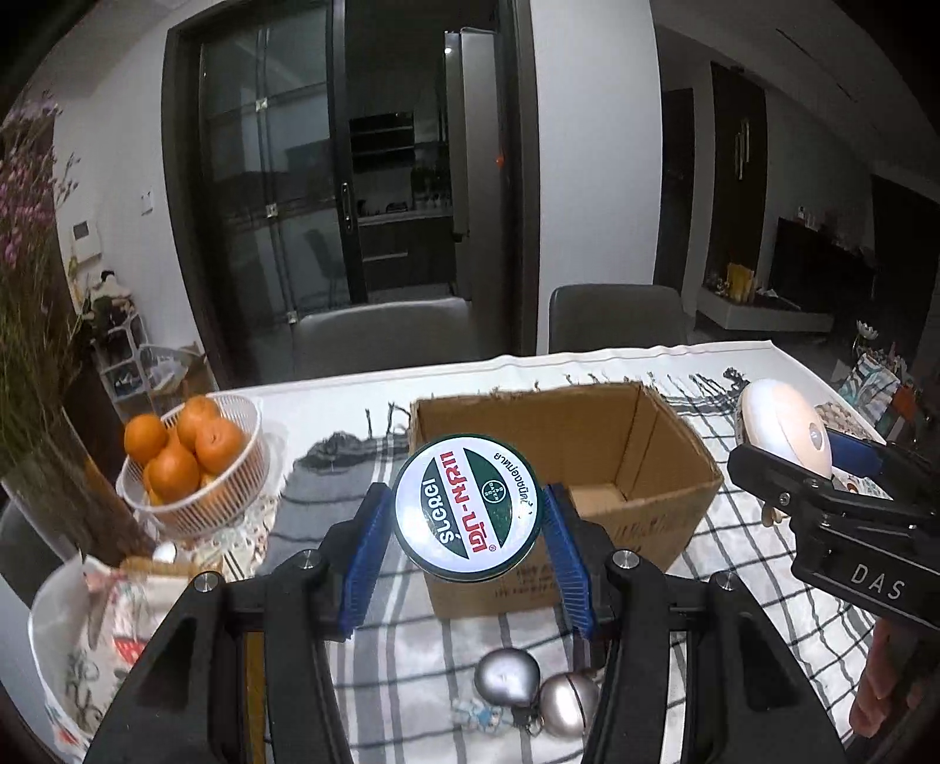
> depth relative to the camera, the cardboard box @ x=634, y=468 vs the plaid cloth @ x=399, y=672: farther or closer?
farther
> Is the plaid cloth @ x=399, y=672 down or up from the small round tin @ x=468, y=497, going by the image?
down
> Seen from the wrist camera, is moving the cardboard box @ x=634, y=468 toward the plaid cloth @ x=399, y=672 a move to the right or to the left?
left
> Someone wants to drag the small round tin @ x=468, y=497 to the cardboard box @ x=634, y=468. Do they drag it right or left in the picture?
right
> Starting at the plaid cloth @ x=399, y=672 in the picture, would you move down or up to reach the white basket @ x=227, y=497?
up
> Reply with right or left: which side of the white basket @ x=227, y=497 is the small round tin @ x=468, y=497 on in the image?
right
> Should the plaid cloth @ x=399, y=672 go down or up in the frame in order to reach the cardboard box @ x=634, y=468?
up
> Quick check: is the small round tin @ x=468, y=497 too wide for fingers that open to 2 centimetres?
Yep.
